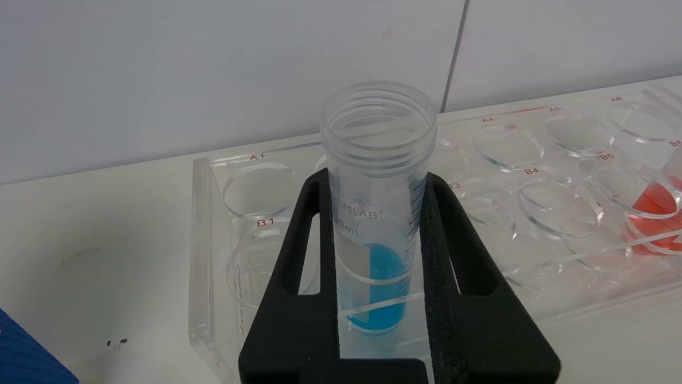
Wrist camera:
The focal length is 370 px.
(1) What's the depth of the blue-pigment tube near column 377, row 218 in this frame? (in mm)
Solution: Its depth is about 116 mm.
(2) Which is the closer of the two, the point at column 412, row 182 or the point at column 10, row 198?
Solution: That's the point at column 412, row 182.
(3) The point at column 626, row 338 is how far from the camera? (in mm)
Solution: Depth: 189 mm.
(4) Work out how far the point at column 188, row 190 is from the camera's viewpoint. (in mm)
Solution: The point at column 188, row 190 sits about 273 mm away.
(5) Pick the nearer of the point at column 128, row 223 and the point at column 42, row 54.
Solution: Looks like the point at column 42, row 54.
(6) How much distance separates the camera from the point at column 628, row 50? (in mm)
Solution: About 319 mm from the camera.
